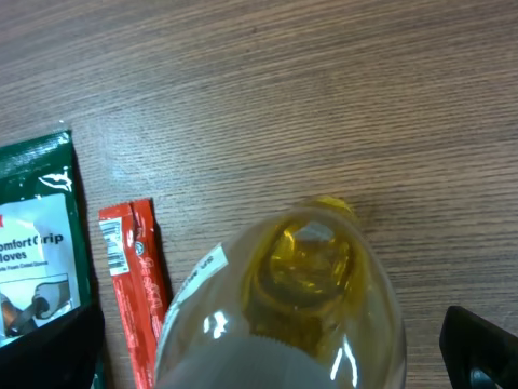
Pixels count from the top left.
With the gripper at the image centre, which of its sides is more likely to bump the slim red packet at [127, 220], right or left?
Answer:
left
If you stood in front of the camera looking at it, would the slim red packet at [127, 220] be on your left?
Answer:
no
